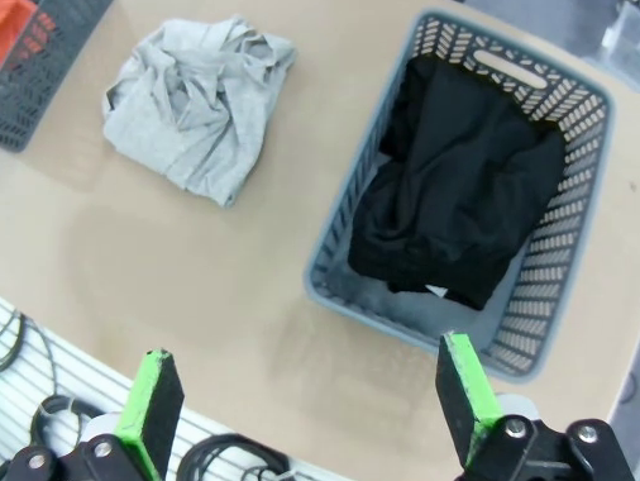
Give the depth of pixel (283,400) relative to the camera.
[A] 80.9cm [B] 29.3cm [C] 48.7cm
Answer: [C] 48.7cm
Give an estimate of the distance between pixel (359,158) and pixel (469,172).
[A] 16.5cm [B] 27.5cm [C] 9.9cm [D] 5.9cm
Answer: [C] 9.9cm
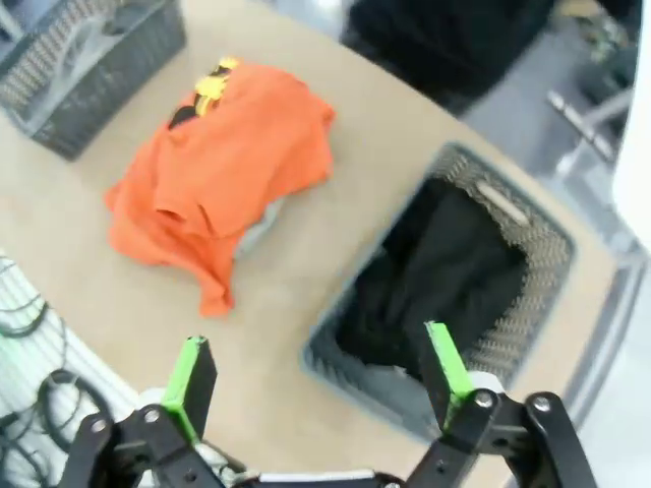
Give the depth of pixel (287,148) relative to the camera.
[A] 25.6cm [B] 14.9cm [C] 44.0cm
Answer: [C] 44.0cm
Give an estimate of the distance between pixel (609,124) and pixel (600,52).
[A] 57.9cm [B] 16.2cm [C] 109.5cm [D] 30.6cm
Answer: [A] 57.9cm
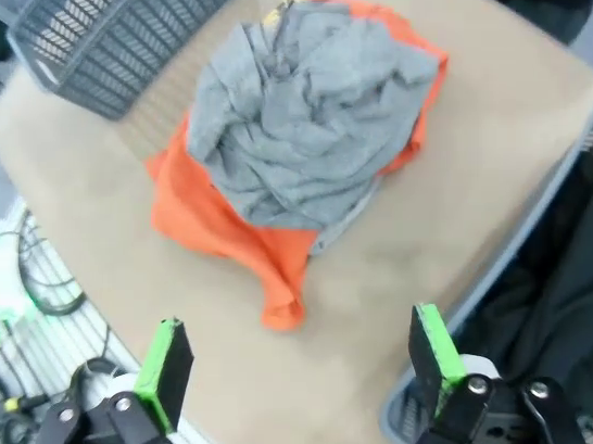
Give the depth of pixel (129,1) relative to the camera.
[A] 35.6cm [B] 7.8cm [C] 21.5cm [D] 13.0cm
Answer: [A] 35.6cm
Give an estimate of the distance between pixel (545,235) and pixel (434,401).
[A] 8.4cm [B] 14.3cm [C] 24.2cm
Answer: [C] 24.2cm
